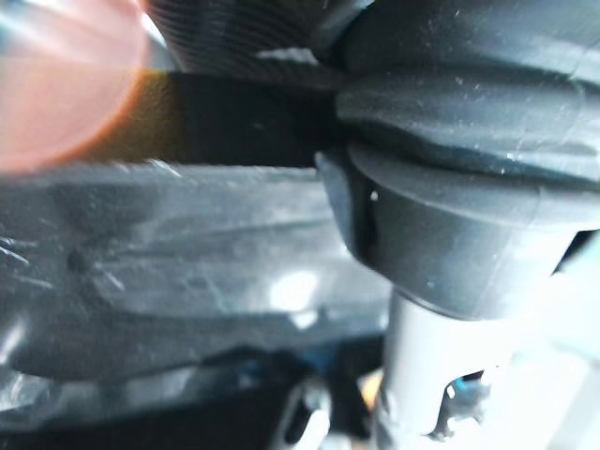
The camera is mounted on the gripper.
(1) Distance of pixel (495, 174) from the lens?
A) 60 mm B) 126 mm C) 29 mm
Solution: A)
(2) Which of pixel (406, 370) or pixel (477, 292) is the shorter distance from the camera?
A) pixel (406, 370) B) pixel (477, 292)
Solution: B)
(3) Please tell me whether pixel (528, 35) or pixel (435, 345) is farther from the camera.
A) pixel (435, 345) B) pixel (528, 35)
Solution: A)
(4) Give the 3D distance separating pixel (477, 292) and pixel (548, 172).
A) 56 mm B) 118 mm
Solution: A)
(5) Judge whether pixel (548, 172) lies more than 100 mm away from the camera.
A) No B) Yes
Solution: A)
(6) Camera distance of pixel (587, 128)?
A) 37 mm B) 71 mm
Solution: B)
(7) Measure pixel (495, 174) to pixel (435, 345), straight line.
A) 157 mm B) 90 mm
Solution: B)
